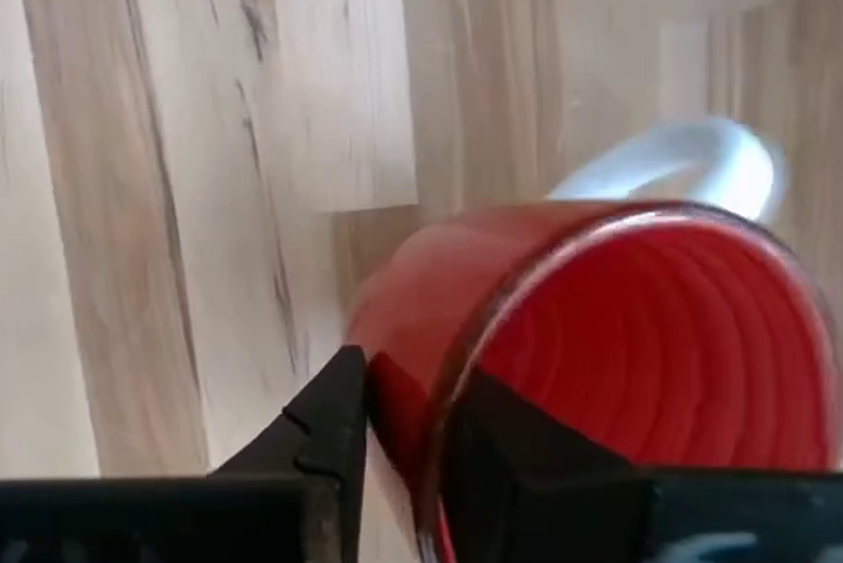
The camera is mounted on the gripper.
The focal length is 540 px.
Question: Along the gripper's pointing direction, how far is the fingertip plane from the white handle (inches)? No need to be exact. Return JSON.
Answer: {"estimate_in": 4}

Question: State whether the red mug appears left or right of the gripper. Return JSON.
Answer: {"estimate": "right"}

Question: Operator check: the white handle left or right of TCP? Return JSON.
Answer: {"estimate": "right"}

